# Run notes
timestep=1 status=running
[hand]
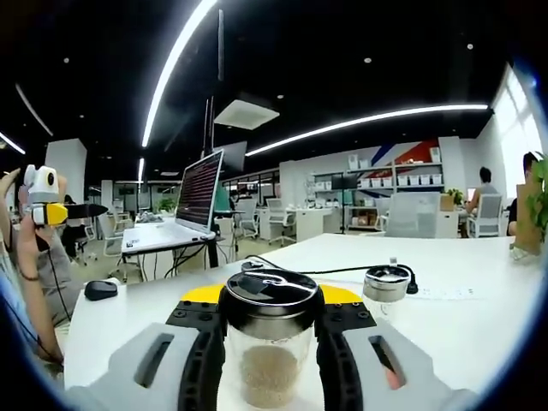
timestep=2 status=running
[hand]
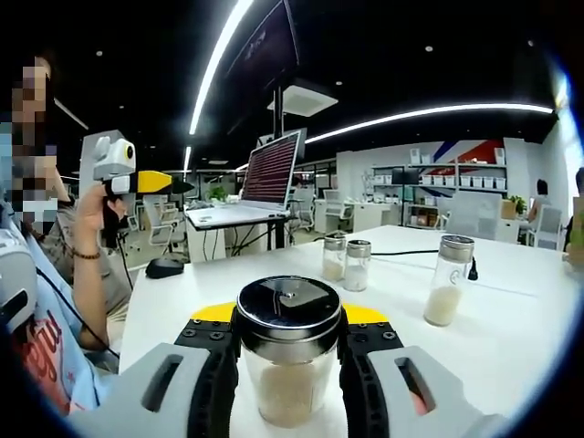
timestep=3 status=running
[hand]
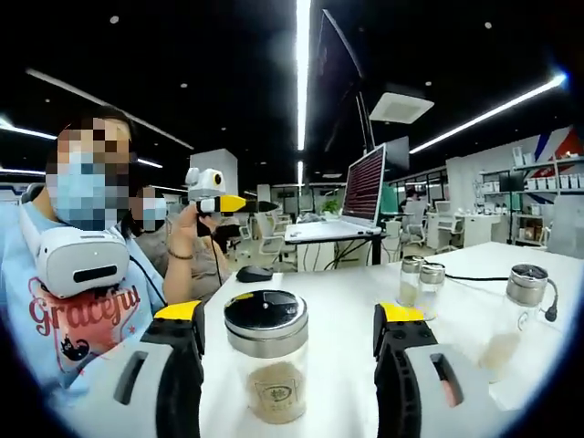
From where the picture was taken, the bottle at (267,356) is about 0.09 m away.
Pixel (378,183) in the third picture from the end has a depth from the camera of 4.15 m.
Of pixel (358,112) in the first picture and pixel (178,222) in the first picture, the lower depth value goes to pixel (178,222) in the first picture.
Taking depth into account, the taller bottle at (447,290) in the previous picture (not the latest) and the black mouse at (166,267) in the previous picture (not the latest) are 0.52 m apart.
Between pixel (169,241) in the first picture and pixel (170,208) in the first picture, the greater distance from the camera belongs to pixel (170,208) in the first picture.
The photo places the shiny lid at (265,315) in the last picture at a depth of 0.10 m.
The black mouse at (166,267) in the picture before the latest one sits 0.36 m from the camera.
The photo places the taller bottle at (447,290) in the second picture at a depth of 0.18 m.
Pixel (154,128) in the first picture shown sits 3.00 m from the camera.
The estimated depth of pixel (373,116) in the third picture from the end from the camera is 2.71 m.
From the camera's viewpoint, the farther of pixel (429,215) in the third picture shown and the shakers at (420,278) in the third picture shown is pixel (429,215) in the third picture shown.
